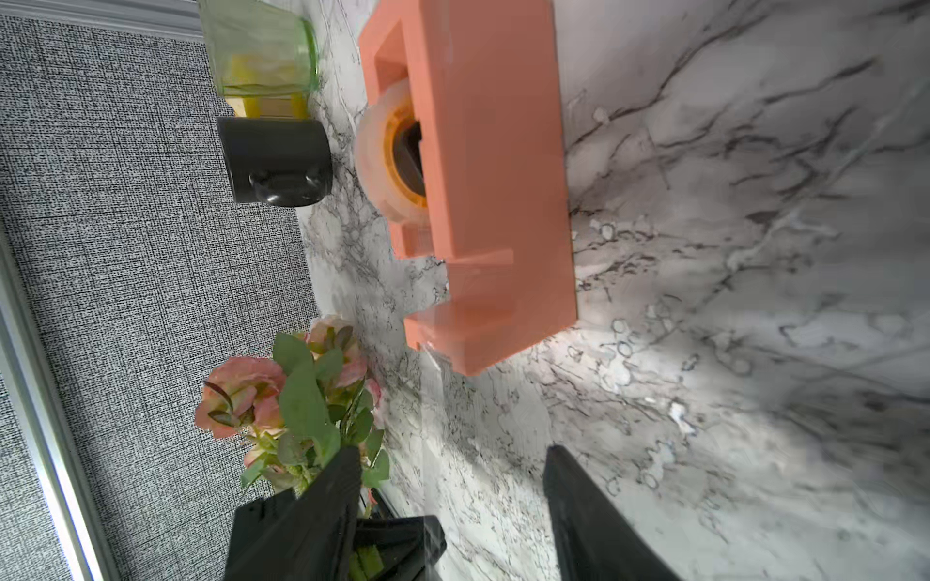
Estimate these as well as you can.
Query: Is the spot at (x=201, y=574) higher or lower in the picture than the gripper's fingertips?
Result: lower
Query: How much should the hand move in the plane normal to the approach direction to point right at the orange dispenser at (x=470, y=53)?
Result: 0.004 meters right and 0.102 meters up
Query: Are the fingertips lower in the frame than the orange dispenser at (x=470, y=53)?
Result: yes
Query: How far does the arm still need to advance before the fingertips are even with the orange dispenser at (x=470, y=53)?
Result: around 0.055 meters
